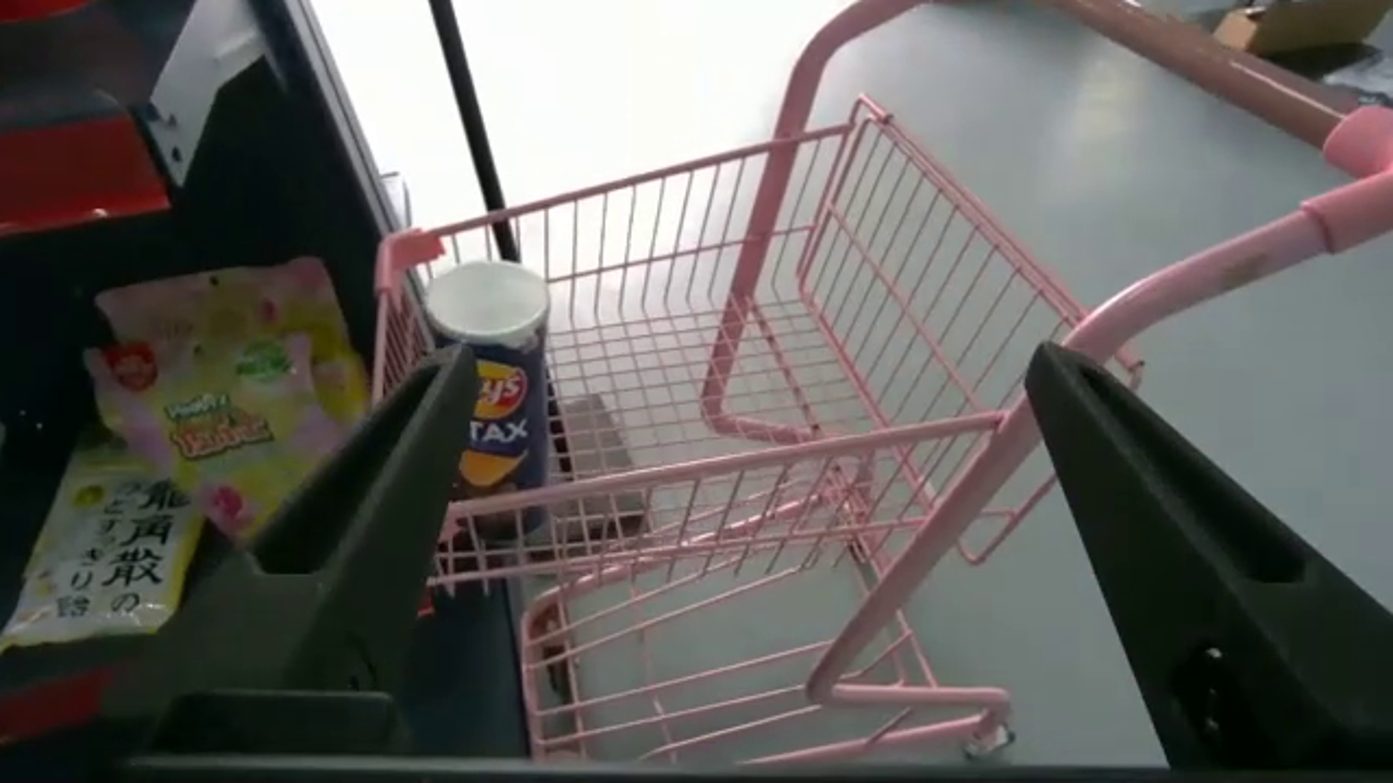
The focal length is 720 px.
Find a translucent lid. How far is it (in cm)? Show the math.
Location: (486, 301)
Endpoints: (425, 304), (547, 304)
Apparent size = 547 - 425 = 122 px
Real size ~ 6.5 cm
Depth = focal length * real size / apparent size = 720 * 6.5 / 122 = 38.4 cm
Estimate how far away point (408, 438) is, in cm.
9.4
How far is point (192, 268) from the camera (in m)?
0.653
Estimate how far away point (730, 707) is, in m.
1.000
